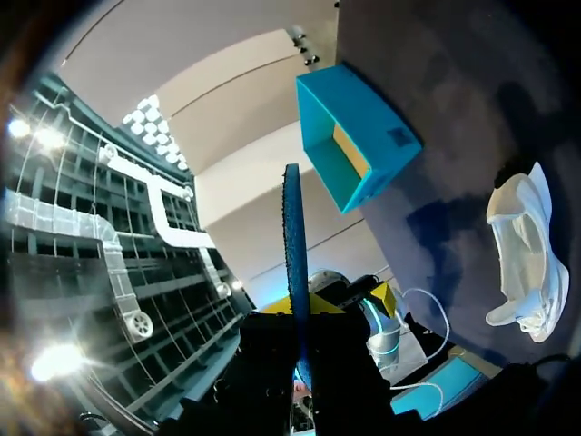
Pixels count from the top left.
**From the camera's point of view, is the teal shoebox at pixel 355,137 or the point at 191,353 farther away?**
the point at 191,353

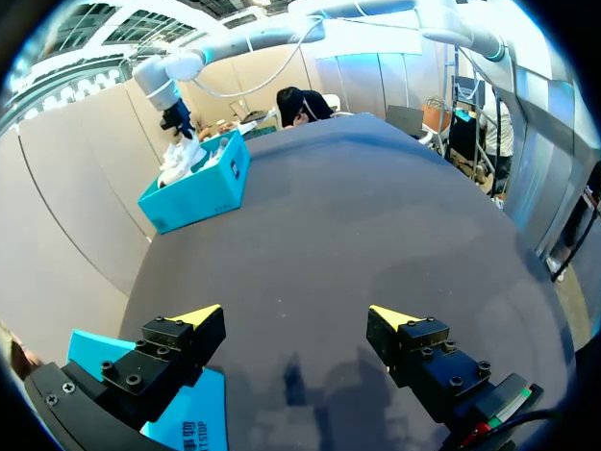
**From the camera's point of view, is the point at 445,126 or the shoebox at pixel 209,188 farther away?**
the point at 445,126

